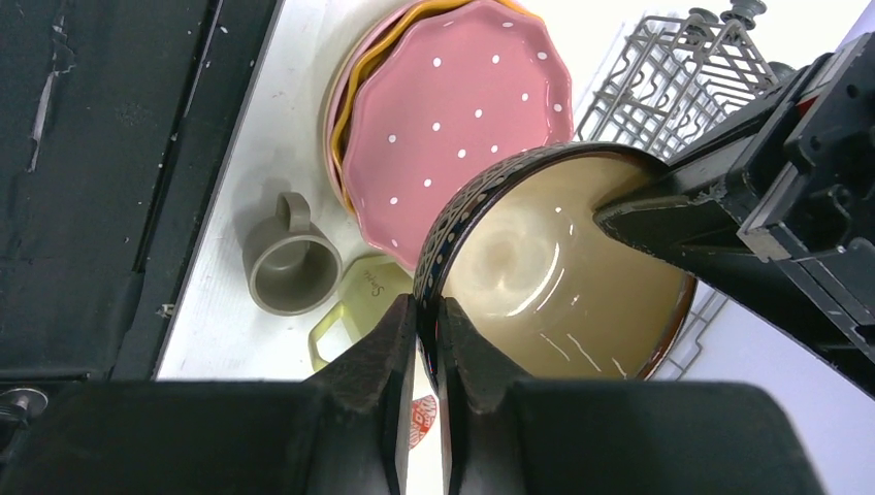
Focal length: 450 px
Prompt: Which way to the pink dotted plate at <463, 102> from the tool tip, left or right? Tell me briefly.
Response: The answer is right.

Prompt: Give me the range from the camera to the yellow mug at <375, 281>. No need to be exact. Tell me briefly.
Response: 36 cm from the camera.

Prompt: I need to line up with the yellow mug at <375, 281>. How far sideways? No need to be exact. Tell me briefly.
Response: Around 4 cm to the left.

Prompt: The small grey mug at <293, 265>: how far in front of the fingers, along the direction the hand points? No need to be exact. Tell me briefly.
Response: That'd be 13 cm.

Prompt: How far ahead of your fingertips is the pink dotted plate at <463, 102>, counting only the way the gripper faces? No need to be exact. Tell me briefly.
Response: Close to 20 cm.

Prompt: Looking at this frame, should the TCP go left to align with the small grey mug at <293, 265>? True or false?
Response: true

